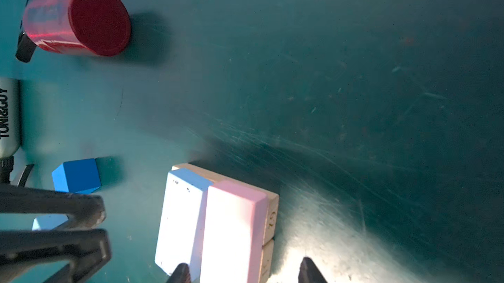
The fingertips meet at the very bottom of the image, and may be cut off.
(1) Starting from the current fingertip position, how should the arm move in the gripper frame to reach the pink block at pixel 237,206?
Solution: 1 millimetre right; 7 millimetres up; 29 millimetres forward
(2) How much do the fingers need to go left or right to get in line with the light-blue block at pixel 76,175?
A) 154 millimetres left
B) 154 millimetres right
Solution: A)
(3) For this image, determine the depth of the light-blue block at pixel 76,175.
A) 229 millimetres
B) 396 millimetres
Solution: A)
